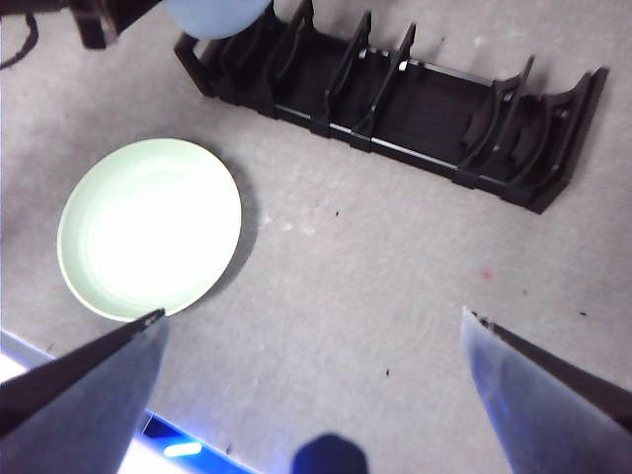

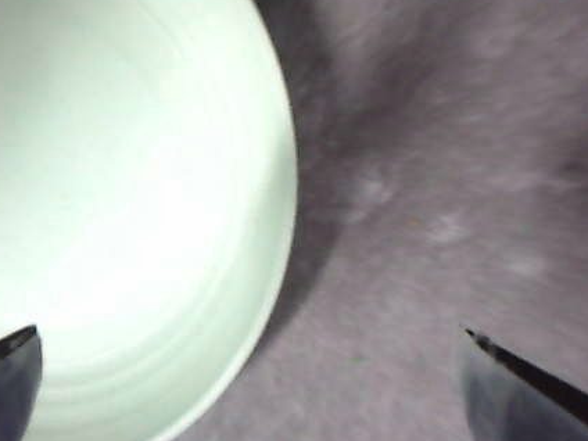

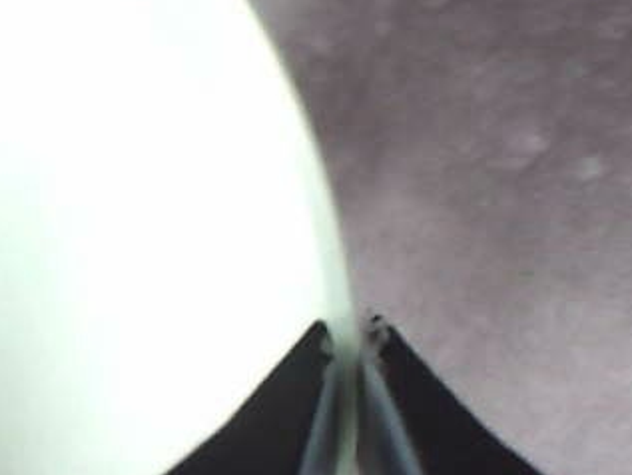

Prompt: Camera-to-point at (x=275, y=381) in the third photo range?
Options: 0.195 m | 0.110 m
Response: 0.110 m

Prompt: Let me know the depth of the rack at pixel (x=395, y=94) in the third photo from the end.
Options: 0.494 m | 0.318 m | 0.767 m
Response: 0.494 m

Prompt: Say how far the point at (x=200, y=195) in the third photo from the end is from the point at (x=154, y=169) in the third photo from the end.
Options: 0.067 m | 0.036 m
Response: 0.067 m

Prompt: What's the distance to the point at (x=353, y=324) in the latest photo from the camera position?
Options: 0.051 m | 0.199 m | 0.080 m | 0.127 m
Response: 0.127 m

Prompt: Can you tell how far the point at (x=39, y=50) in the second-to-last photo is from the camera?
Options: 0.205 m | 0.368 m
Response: 0.205 m

